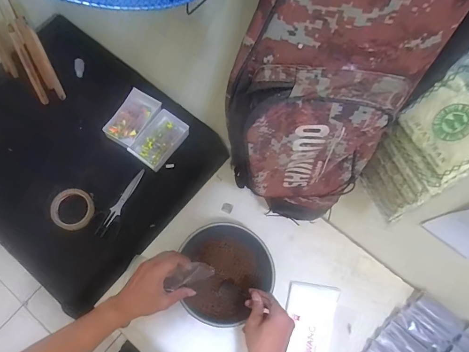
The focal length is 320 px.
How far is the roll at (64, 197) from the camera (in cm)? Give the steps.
Edges: (49, 209), (94, 209)
True span ≈ 10.4 cm
Span in the image = 94 - 49 = 45 px
Distance = focal length × true span / span in the image = 320 × 10.4 / 45 = 74.0 cm
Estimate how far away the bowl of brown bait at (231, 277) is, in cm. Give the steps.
Edges: (227, 221), (227, 327)
True span ≈ 22.6 cm
Span in the image = 327 - 221 = 106 px
Distance = focal length × true span / span in the image = 320 × 22.6 / 106 = 68.2 cm
